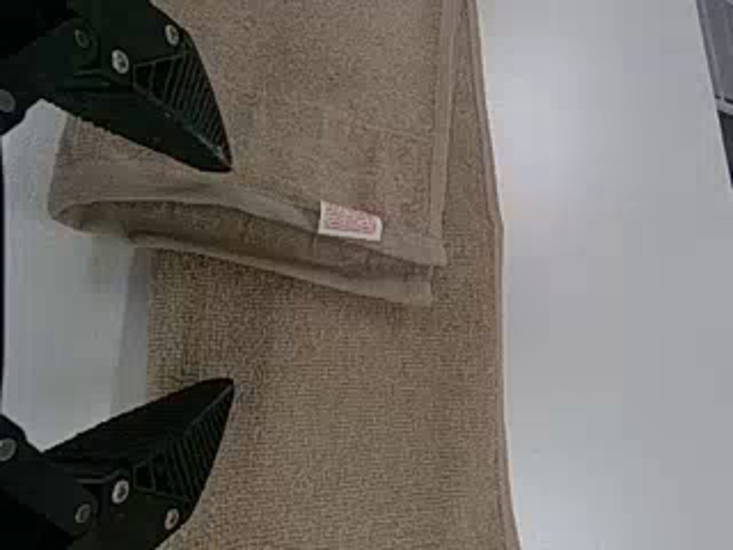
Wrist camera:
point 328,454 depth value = 21.4 cm
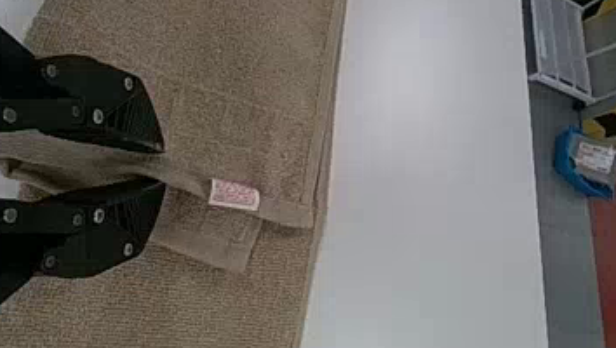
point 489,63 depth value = 37.7 cm
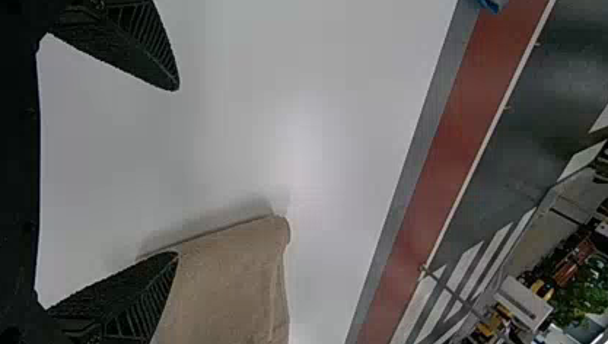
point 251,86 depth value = 30.3 cm
